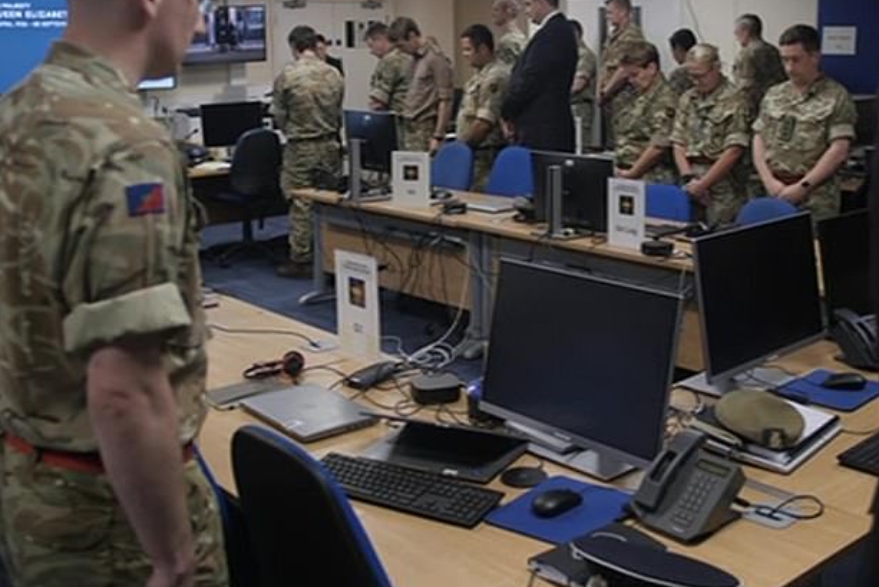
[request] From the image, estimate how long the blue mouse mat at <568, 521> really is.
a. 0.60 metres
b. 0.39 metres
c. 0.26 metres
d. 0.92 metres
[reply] c
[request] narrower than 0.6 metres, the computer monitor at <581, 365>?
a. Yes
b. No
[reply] a
